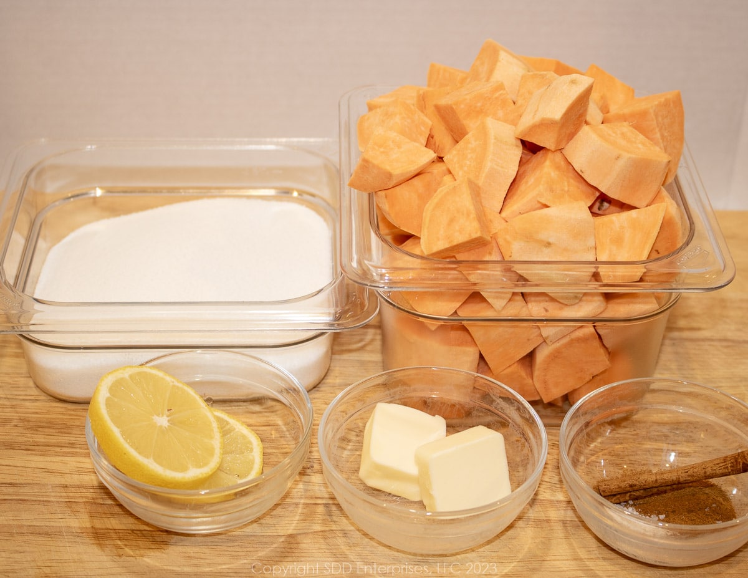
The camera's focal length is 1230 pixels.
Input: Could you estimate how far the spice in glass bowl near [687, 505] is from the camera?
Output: 51.9 centimeters
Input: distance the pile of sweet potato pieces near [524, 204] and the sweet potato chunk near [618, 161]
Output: 4.3 centimeters
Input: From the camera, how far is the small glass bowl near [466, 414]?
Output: 56.1 centimeters
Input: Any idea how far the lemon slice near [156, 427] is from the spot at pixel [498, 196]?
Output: 17.4 centimeters
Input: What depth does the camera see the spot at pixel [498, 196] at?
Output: 52.6 centimeters
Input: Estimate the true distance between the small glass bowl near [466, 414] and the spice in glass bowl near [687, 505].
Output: 10.5 centimeters
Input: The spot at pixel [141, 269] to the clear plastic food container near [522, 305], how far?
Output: 19.7 centimeters
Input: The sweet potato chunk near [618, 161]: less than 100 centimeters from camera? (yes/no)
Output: yes
